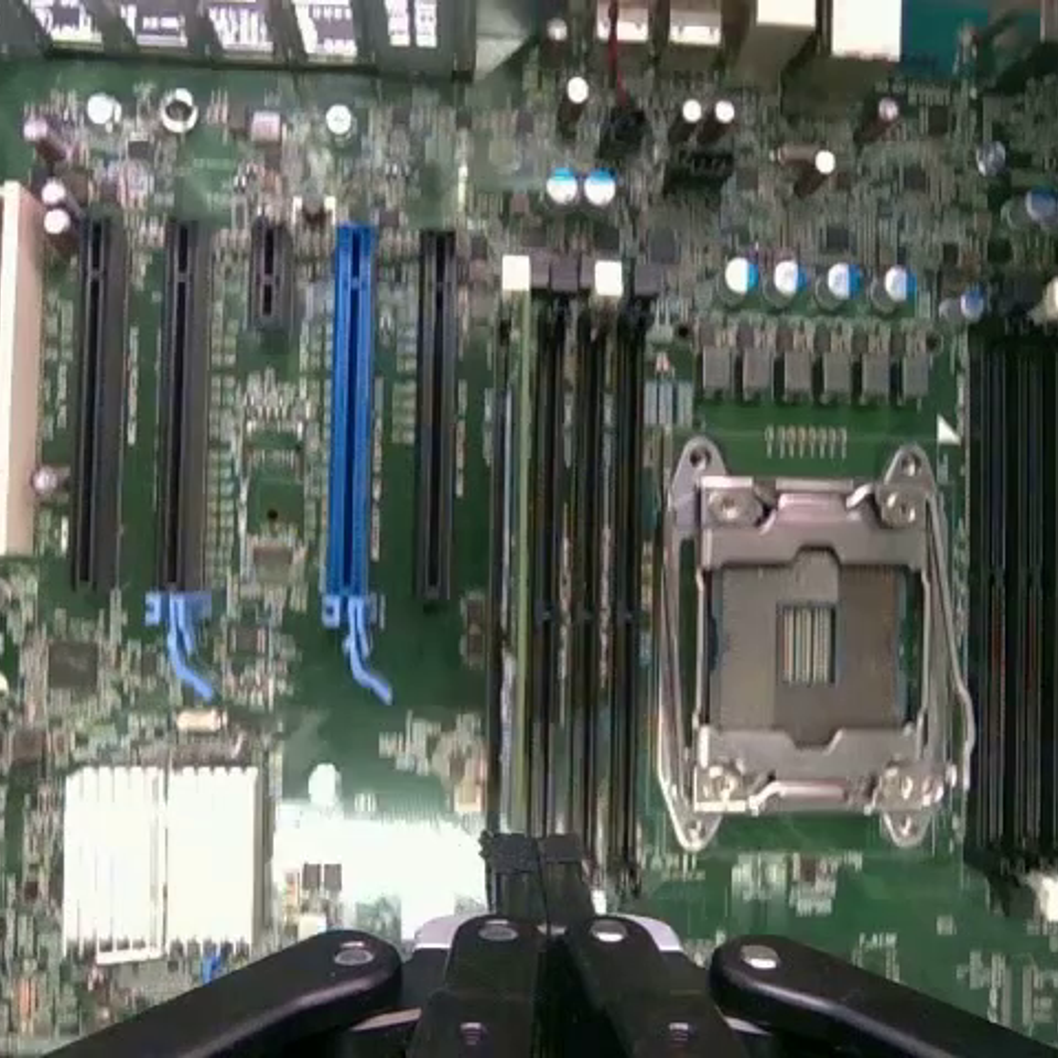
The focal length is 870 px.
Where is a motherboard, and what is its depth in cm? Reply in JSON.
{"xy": [298, 554], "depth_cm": 21.8}
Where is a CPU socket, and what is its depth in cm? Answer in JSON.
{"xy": [807, 644], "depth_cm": 22.3}
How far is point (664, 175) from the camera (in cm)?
22.6
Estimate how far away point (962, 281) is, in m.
0.23
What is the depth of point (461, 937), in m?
0.10
